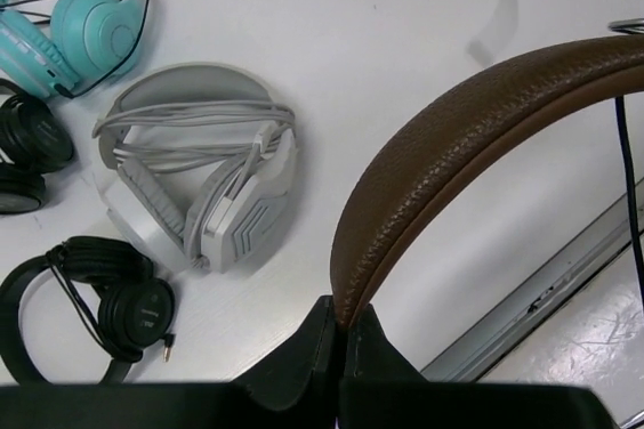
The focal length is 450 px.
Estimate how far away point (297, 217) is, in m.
0.469
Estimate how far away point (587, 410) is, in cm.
3.3
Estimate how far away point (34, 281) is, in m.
0.458
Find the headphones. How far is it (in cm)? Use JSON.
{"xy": [240, 202], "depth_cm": 37.3}
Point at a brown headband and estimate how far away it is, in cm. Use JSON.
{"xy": [521, 95], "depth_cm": 10.1}
